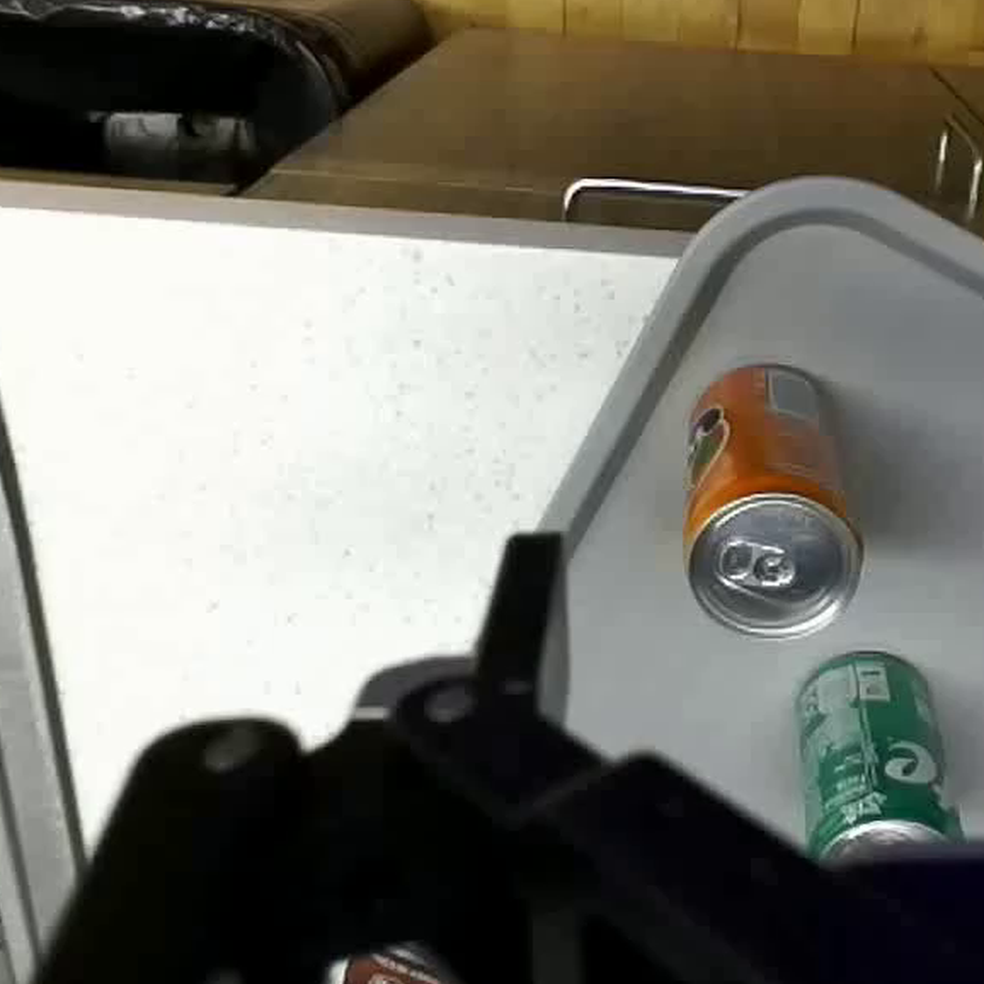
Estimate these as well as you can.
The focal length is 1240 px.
Which way the orange fanta can seen at (763, 448) moves to reach the gray tray seen at (971, 474), left or right in the image: right.
Toward the green sprite can seen at (870, 748), the orange fanta can seen at (763, 448) needs a camera-frame move of 4.5 centimeters right, 11.3 centimeters down and 6.1 centimeters forward.
In this shot, the vertical image direction of the green sprite can seen at (870, 748) with respect to the gray tray seen at (971, 474) is down.
